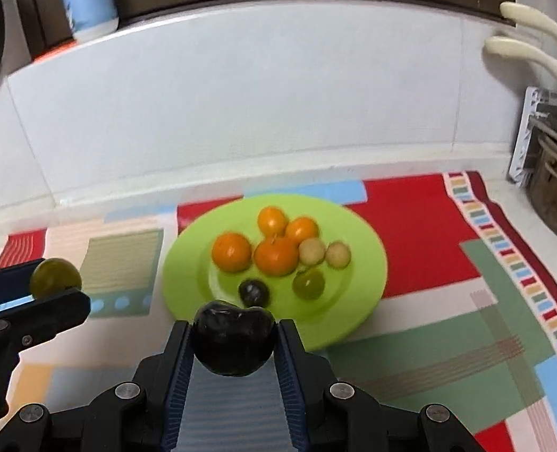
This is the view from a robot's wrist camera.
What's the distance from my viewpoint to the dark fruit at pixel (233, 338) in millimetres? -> 101 millimeters.
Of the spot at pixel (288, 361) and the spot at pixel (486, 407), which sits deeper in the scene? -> The spot at pixel (486, 407).
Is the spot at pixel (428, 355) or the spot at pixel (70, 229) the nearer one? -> The spot at pixel (428, 355).
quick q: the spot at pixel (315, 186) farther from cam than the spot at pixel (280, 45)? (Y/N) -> Y.
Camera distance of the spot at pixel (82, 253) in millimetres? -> 361 millimeters.
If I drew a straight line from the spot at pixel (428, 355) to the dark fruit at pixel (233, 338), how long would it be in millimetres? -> 207 millimeters.
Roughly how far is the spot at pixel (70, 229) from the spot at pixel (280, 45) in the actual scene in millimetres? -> 359 millimeters.
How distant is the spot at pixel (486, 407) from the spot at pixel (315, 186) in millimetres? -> 315 millimeters.
